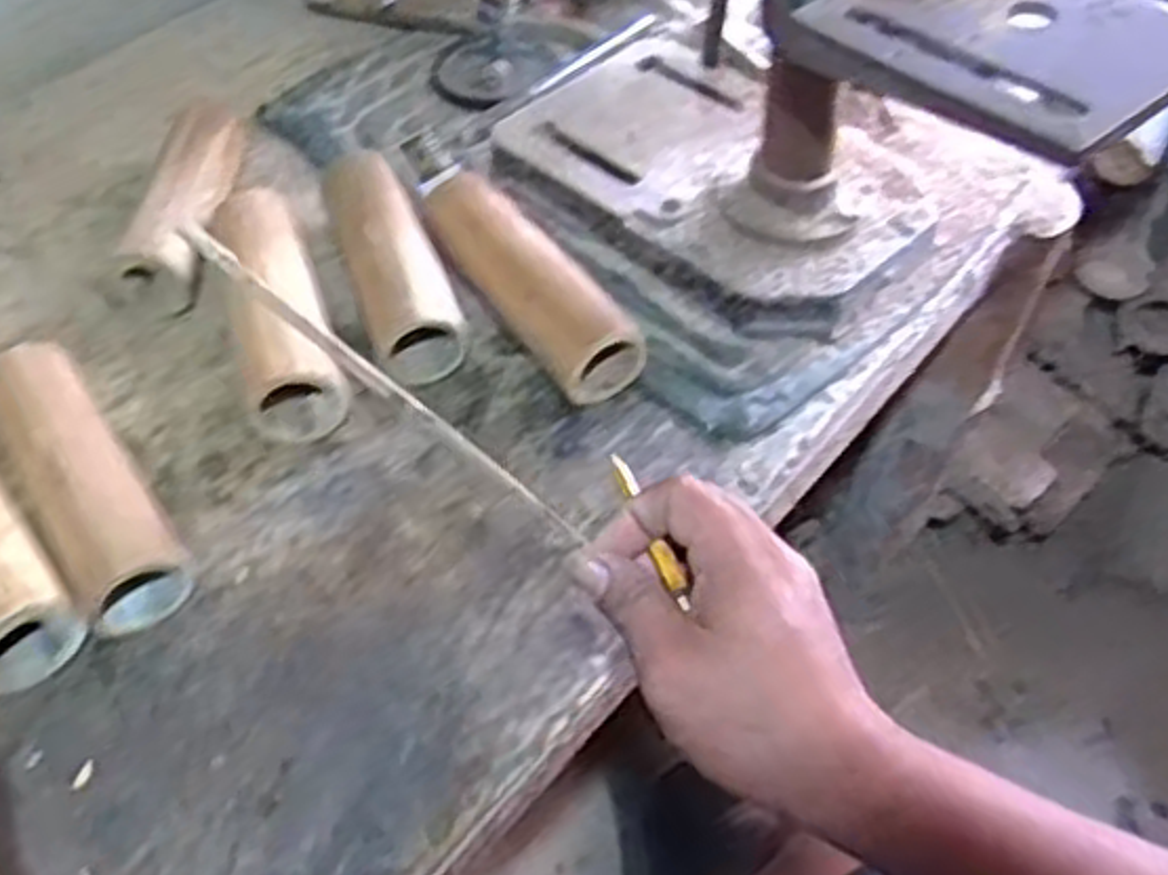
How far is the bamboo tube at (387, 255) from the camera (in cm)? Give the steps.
Edges: (348, 153), (438, 381)
True span ≈ 15.6 cm
Span in pixels = √((438 - 348)² + (381 - 153)²) = 245 px
Focal length ≈ 1260 px
Depth = focal length · true span / span in pixels = 1260 · 15.6 / 245 = 80.2 cm
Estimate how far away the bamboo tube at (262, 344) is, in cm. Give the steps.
Edges: (243, 187), (309, 444)
True span ≈ 16.1 cm
Span in pixels = √((309 - 243)² + (444 - 187)²) = 265 px
Depth = focal length · true span / span in pixels = 1260 · 16.1 / 265 = 76.6 cm
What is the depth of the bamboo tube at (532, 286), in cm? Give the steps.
Edges: (438, 174), (624, 390)
True span ≈ 17.8 cm
Span in pixels = √((624 - 438)² + (390 - 174)²) = 285 px
Depth = focal length · true span / span in pixels = 1260 · 17.8 / 285 = 78.7 cm
